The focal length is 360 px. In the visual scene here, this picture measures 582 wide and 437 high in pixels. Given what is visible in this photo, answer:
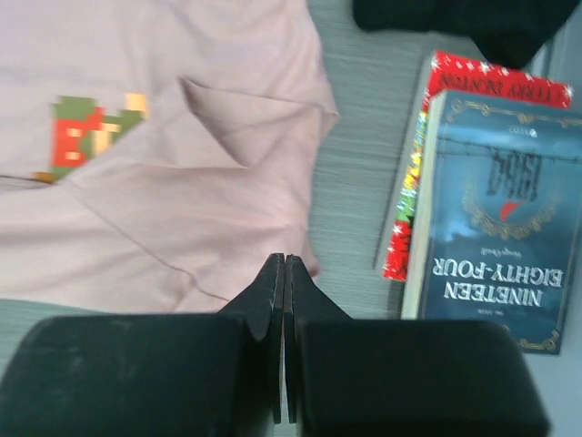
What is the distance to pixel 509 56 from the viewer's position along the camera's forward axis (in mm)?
299

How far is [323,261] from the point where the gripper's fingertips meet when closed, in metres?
0.18

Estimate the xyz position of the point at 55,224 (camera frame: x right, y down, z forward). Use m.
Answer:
(-0.206, 0.005, 0.307)

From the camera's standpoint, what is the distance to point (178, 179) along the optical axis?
308 mm

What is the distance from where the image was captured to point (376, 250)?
0.33m

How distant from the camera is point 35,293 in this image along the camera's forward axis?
12.39 inches

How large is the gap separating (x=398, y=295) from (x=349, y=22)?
25.2cm

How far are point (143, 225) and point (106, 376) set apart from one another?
0.30 metres

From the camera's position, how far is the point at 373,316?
0.34m

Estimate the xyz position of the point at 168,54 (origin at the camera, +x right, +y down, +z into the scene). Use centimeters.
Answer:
(-10.5, -14.0, 30.1)

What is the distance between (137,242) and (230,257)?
8.3 cm

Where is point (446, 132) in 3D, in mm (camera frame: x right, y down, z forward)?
(123, -68, 283)

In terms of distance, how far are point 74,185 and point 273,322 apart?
0.977 ft

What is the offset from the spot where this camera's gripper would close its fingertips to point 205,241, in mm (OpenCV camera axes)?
(-73, 3, 162)

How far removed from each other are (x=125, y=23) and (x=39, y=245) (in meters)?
0.20

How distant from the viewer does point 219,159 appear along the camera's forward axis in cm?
29.1

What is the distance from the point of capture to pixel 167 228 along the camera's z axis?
312 mm

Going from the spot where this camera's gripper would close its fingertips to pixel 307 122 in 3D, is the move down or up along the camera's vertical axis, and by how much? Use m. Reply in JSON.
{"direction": "up", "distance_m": 0.100}

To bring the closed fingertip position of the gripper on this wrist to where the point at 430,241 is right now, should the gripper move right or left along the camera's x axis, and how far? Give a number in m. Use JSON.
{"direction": "right", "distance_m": 0.116}

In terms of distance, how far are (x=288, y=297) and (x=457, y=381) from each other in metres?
0.07

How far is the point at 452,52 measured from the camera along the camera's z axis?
319 mm

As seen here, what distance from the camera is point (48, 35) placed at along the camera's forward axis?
29.8 cm
